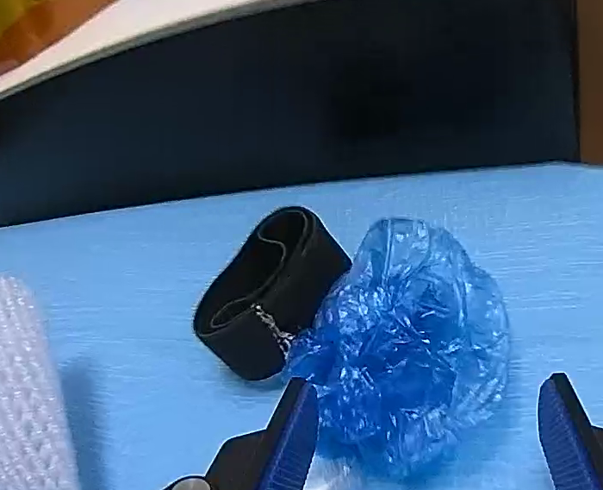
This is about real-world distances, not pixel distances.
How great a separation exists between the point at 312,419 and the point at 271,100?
0.14 m

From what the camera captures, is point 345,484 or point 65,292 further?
point 65,292

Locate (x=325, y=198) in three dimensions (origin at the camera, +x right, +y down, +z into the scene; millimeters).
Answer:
(10, -20, 233)

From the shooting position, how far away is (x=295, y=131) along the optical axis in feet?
0.74

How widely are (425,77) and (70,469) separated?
18.8cm

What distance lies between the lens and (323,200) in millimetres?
232

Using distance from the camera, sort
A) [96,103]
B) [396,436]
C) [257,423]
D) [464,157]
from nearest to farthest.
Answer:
[396,436] → [257,423] → [464,157] → [96,103]

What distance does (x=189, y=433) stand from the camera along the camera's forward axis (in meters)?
0.18

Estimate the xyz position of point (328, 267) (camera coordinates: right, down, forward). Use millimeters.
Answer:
(9, 8, 182)

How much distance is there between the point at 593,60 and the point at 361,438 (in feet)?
3.22

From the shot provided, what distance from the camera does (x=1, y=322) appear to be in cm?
18.0

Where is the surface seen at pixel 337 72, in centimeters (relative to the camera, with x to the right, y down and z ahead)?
(1.2, -6.7, 20.0)

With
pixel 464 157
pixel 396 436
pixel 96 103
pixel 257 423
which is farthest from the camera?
pixel 96 103

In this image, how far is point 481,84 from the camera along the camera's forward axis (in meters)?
0.18

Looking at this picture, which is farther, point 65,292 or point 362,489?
point 65,292

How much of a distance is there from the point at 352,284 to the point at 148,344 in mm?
105

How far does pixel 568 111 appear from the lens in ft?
0.59

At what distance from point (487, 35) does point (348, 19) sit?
51mm

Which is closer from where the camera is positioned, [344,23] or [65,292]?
[344,23]

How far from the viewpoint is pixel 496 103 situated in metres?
0.19

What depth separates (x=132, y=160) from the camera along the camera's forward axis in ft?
0.89

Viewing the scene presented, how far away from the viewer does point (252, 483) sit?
83 mm

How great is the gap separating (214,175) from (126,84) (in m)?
0.06
